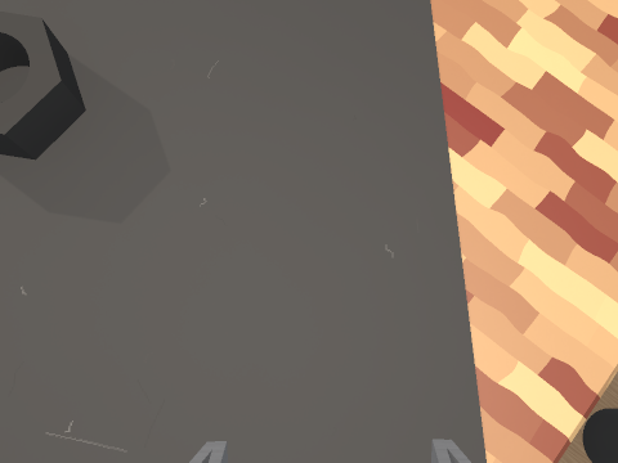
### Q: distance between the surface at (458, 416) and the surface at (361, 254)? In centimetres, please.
roughly 5.7cm

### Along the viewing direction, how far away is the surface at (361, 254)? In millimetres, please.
192mm.

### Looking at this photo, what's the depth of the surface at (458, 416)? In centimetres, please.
17.9cm or so.

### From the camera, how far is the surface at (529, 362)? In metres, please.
Roughly 0.183m.

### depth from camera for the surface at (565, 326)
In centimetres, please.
Roughly 18.6cm.

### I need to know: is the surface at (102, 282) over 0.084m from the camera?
Yes.

